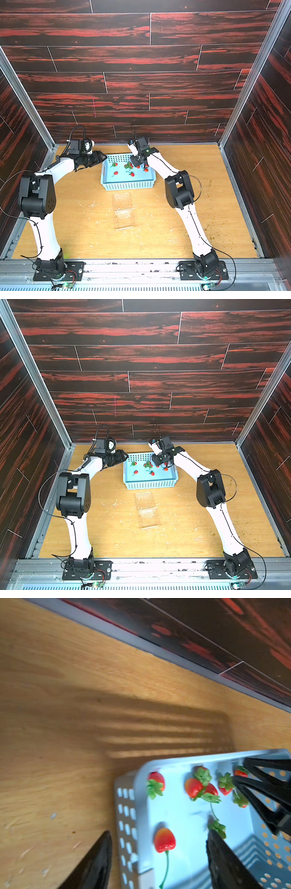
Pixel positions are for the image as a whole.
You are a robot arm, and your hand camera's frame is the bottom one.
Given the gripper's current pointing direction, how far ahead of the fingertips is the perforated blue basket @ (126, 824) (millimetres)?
47
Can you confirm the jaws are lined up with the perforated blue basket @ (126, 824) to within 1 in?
No.
